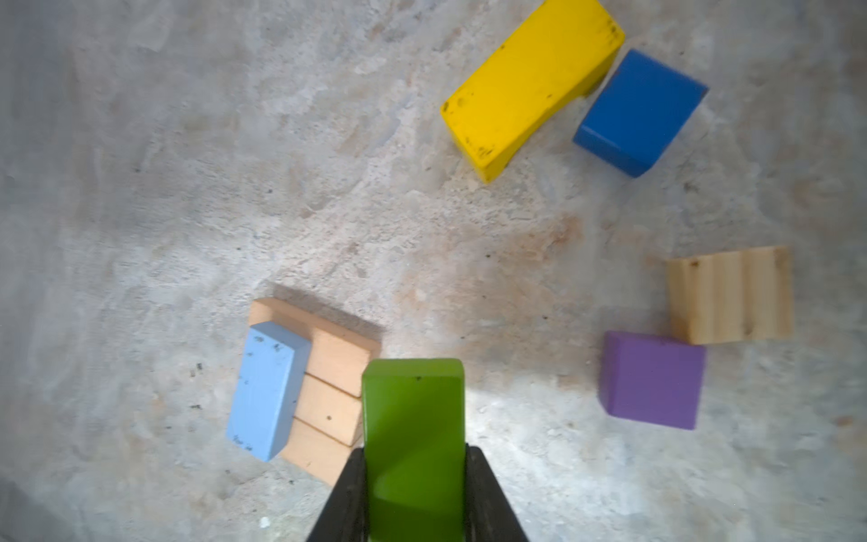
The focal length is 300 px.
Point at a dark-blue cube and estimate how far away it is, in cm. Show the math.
Location: (645, 104)
Opposite edges: (603, 89), (674, 136)
Apparent span = sqrt((674 - 603)**2 + (136 - 89)**2) = 85 px
Physical span ~ 2.9 cm
Distance = focal length * physical span / apparent span = 300 * 2.9 / 85 = 10.2 cm
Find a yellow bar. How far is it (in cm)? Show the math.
Location: (552, 61)
Opposite edges: (499, 48), (558, 109)
Apparent span = sqrt((558 - 499)**2 + (109 - 48)**2) = 85 px
Physical span ~ 3.0 cm
Distance = focal length * physical span / apparent span = 300 * 3.0 / 85 = 10.6 cm
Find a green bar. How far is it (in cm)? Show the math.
Location: (411, 390)
Opposite edges: (364, 451), (464, 450)
Apparent span = sqrt((464 - 364)**2 + (451 - 450)**2) = 100 px
Physical span ~ 2.8 cm
Distance = focal length * physical span / apparent span = 300 * 2.8 / 100 = 8.4 cm
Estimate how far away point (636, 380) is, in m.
0.116
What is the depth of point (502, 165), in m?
0.128
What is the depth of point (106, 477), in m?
0.243
